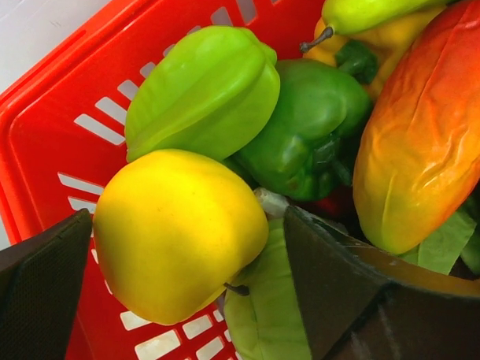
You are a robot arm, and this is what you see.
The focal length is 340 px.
Input: From the camera's view, which side of the green pepper @ (x=298, y=157) should you push, left or right, to slide it away from the yellow fruit @ (x=180, y=221)?
Output: left
Input: Which edge should a side-to-side scan start from, right or left, if the yellow fruit @ (x=180, y=221) is meant to come after the green pepper @ (x=298, y=157)?
Output: right
Input: Treated as a south-up map, would the green pepper @ (x=298, y=157) lie to the north of the yellow fruit @ (x=180, y=221)?
Output: no
Input: Viewing this photo on a small screen that starts at the top and scrolls down, which of the green pepper @ (x=298, y=157) or the yellow fruit @ (x=180, y=221) comes into view last?
Output: the yellow fruit
